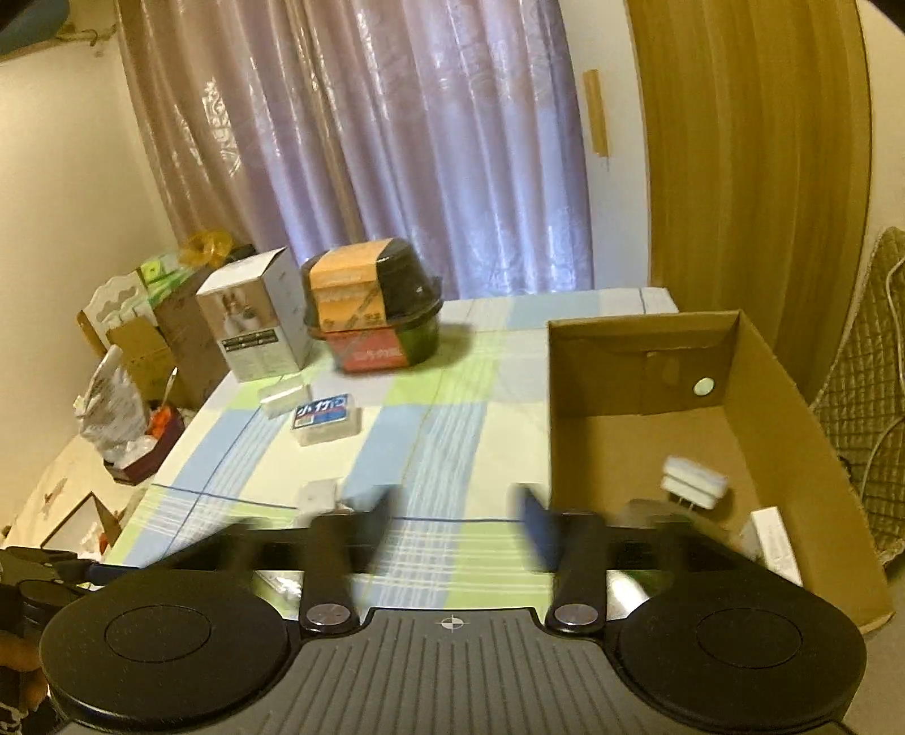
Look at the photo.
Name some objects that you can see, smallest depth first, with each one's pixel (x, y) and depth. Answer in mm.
white plastic adapter: [700, 485], 305 mm
open cardboard box: [628, 394], 438 mm
small white box: [332, 418], 515 mm
black plastic food container: [413, 301], 541 mm
small white box: [283, 397], 586 mm
small white box: [253, 307], 592 mm
white plastic bag: [111, 414], 981 mm
open cardboard box: [181, 337], 1140 mm
purple curtain: [451, 128], 1263 mm

